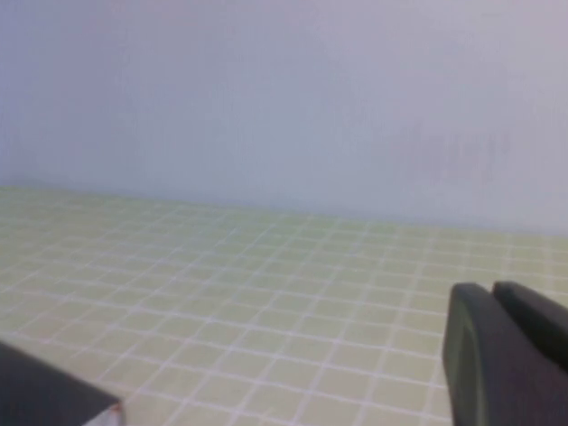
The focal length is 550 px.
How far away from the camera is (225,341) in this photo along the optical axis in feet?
1.875

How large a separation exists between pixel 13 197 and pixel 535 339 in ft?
3.765

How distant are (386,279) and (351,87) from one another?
0.286m

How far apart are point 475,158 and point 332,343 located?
14.33 inches

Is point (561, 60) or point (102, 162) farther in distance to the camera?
point (102, 162)

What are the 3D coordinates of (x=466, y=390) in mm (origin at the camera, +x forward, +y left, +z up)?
(104, -35, -34)

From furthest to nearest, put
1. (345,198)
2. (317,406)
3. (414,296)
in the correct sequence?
(345,198) → (414,296) → (317,406)

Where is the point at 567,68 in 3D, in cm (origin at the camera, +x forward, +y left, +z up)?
(68.9, -35.1, 17.9)

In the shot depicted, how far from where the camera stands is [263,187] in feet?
2.949

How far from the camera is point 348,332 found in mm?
575

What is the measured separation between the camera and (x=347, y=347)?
547 mm

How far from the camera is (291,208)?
89.5cm

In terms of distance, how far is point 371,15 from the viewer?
29.52 inches

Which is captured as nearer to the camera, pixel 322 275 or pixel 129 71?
pixel 322 275

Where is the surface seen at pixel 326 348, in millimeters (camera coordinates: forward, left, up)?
(546, -42, -136)

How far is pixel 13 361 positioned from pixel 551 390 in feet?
1.559

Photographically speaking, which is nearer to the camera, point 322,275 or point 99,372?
point 99,372

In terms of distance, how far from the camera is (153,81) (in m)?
0.910

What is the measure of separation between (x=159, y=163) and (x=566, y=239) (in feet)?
2.151

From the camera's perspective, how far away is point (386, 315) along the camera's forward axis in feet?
1.992

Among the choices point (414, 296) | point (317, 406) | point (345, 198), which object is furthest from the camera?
point (345, 198)

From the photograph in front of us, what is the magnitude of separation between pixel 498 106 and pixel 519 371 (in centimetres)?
71.9

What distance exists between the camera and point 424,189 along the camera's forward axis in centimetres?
80.3
